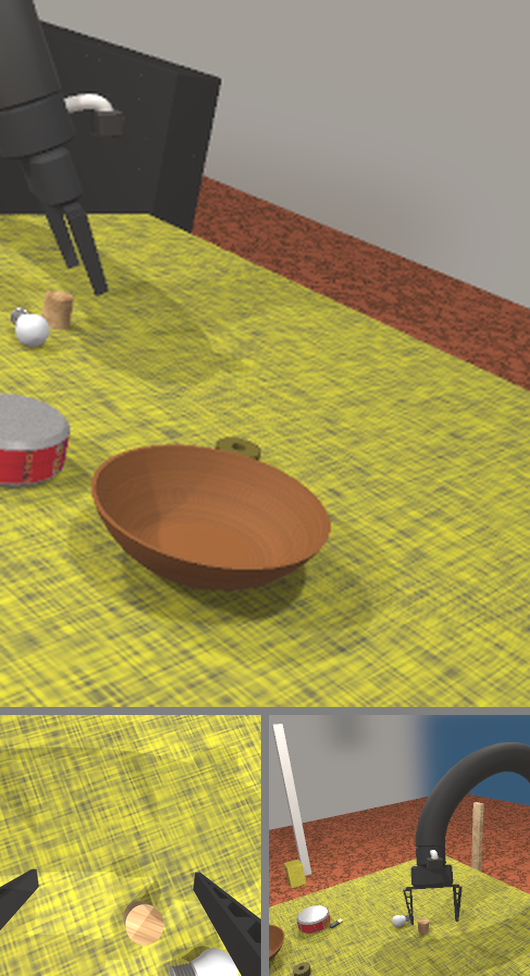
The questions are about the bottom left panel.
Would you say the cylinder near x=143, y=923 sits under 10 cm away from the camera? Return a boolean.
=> False
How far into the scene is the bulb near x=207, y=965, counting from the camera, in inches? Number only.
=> 6.0
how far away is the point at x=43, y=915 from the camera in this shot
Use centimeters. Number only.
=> 17.1
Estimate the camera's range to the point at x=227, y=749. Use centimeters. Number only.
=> 21.5
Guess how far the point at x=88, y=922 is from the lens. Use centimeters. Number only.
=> 17.3
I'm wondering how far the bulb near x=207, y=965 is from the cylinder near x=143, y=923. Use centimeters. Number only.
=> 5.9
